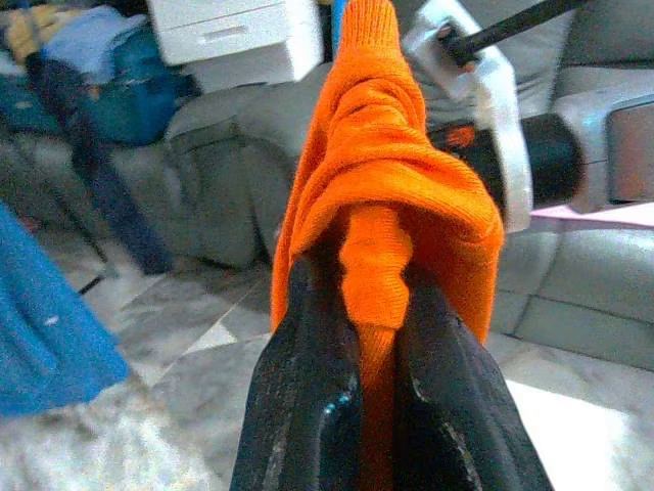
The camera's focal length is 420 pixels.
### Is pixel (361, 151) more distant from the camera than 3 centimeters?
yes

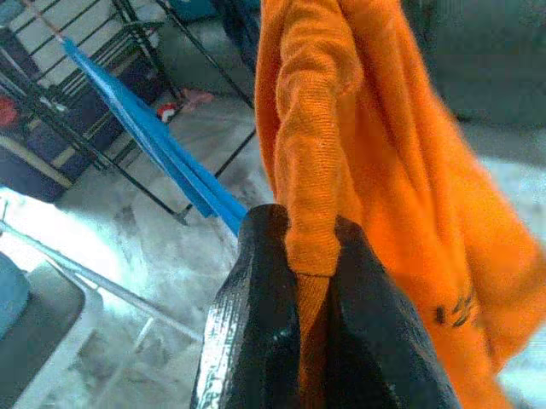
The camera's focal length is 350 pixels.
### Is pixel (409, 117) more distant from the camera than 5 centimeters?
yes

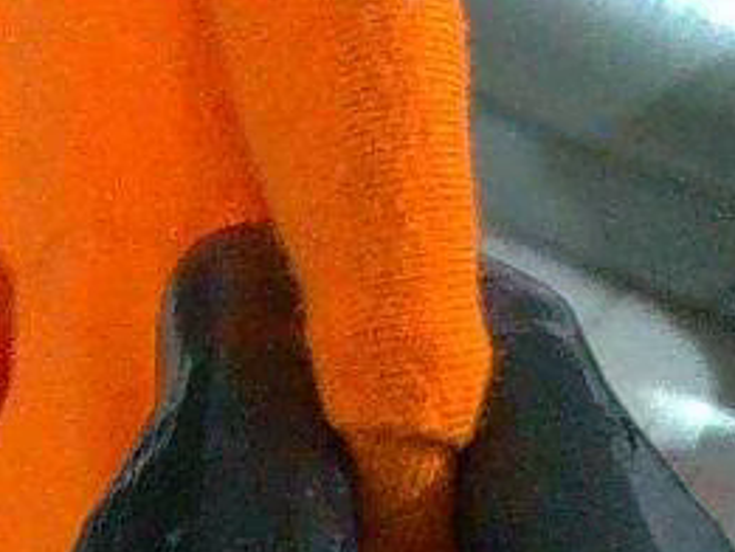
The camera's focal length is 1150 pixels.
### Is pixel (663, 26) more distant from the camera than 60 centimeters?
yes

